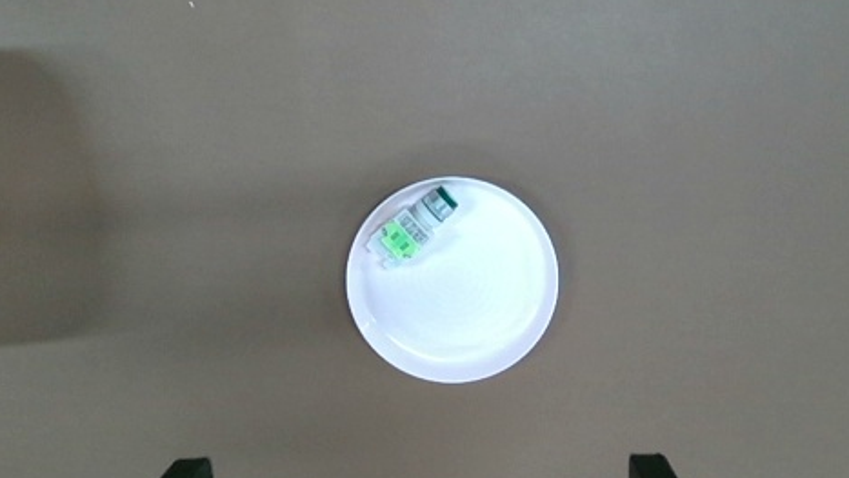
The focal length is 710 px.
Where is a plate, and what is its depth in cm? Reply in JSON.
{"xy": [460, 311], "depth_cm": 63.2}
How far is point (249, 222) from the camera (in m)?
0.620
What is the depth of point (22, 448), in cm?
65.2
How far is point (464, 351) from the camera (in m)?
0.637
